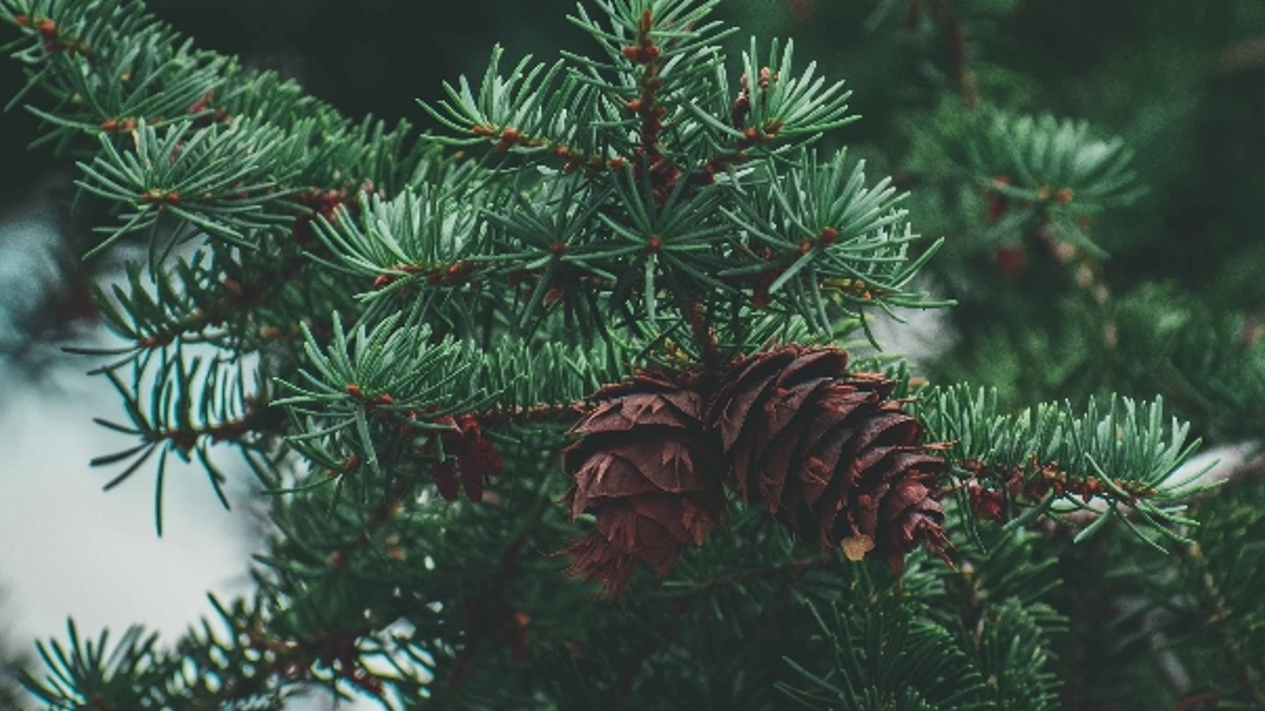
What's the camera depth reading for the pine cone at 827,451? (in m) 0.316
Say how far the pine cone at 827,451 is from the surface at 519,399. (in m) 0.066
Depth reading at the surface at 380,592? (in m) 0.383
